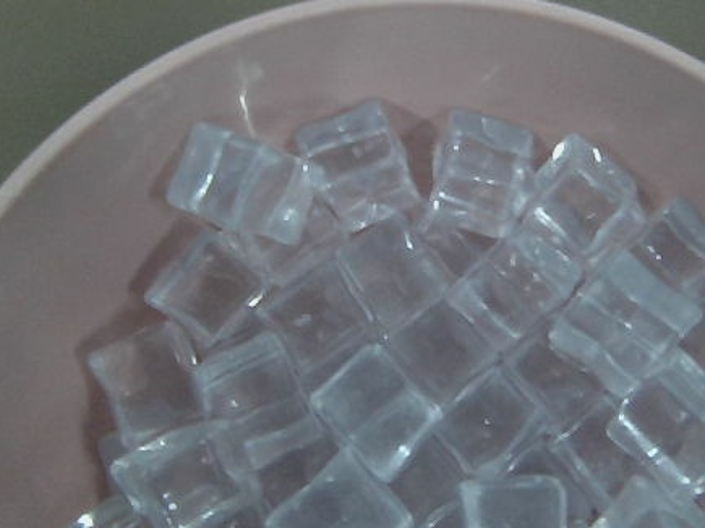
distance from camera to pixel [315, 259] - 18.1 cm
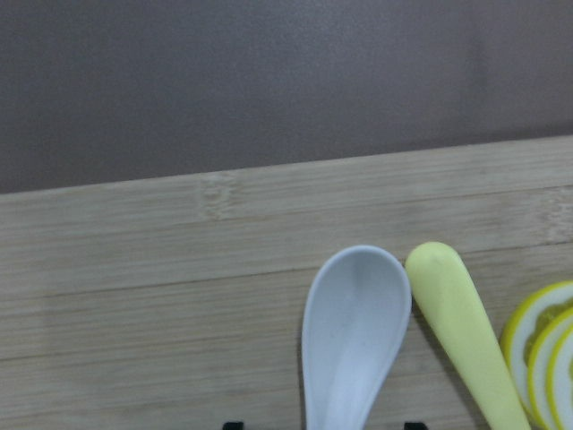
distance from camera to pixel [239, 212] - 16.1 cm
